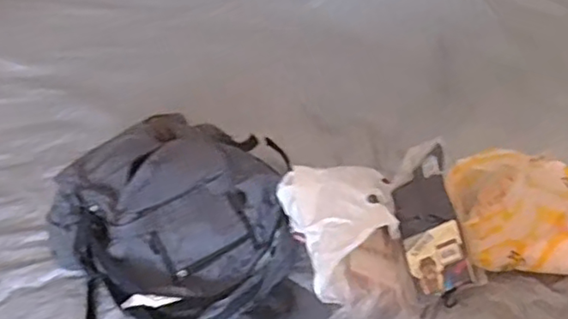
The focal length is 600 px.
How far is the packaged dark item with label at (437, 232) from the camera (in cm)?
85.3
